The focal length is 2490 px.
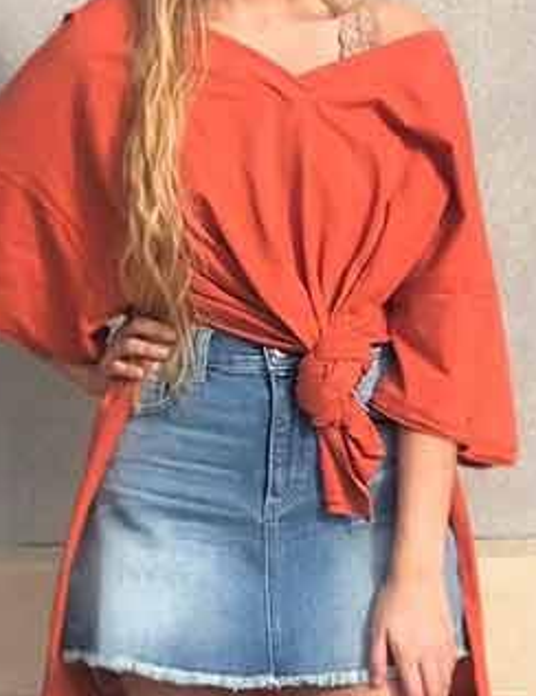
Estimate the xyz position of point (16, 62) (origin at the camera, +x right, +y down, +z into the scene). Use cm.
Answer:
(-38, -43, 377)

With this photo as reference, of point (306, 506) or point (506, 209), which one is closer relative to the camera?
point (306, 506)

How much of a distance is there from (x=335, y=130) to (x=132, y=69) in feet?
0.85

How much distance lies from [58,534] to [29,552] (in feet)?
0.18

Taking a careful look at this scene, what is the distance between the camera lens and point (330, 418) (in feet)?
9.83

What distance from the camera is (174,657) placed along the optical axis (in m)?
3.05

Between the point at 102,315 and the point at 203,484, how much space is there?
0.28 metres

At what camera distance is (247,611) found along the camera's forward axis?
9.96 ft

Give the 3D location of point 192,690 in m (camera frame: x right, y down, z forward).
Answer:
(-0.09, 0.43, 3.10)

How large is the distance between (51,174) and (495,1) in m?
0.92

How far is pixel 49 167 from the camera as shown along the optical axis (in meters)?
3.13

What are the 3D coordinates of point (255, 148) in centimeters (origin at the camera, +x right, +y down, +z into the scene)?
(-1, -24, 298)

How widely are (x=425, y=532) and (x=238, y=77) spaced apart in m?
0.60

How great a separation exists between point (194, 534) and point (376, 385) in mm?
289

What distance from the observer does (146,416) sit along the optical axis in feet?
10.2

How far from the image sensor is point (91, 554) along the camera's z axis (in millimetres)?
3146

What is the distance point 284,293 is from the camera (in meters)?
3.00

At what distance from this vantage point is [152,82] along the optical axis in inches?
117

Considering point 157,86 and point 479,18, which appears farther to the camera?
point 479,18

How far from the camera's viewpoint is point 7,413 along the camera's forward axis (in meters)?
3.87
